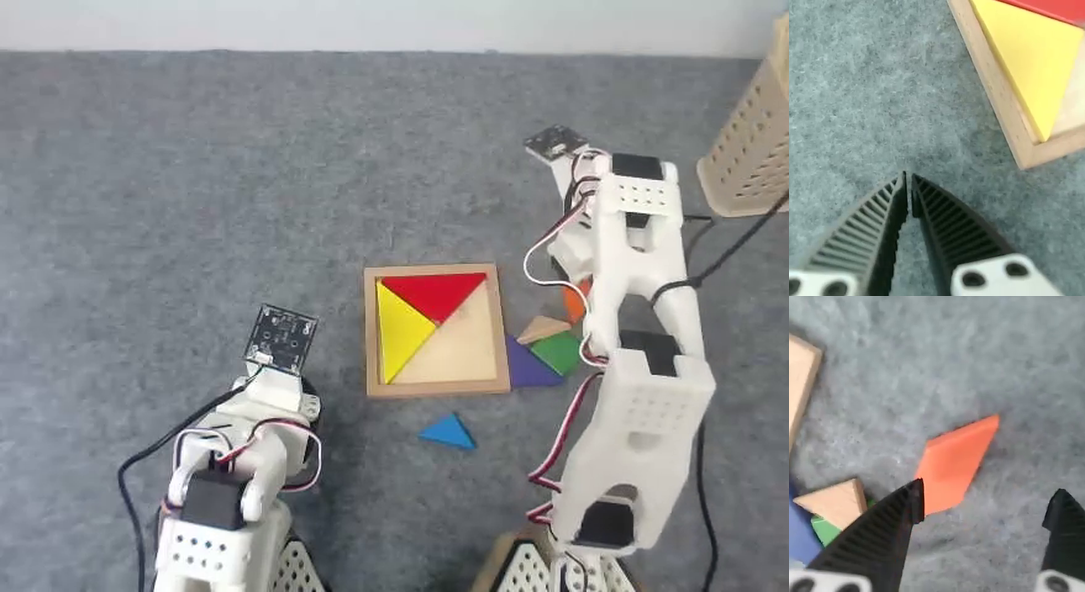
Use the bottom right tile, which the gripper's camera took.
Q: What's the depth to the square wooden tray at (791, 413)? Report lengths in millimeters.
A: about 121 millimeters
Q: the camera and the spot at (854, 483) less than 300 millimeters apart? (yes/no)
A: yes
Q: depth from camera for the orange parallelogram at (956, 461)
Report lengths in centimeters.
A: about 13.1 centimeters
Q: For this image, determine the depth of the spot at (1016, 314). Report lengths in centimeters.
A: about 10.9 centimeters
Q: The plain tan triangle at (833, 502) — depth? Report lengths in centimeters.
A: about 14.0 centimeters
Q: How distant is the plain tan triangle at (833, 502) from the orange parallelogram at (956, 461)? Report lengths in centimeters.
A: about 6.5 centimeters
